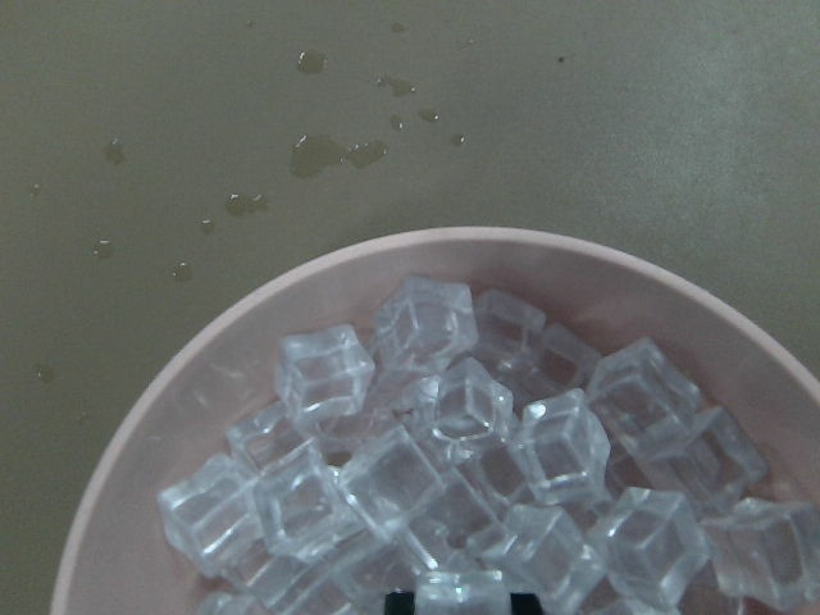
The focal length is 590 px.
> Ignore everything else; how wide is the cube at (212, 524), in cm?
about 3.0 cm
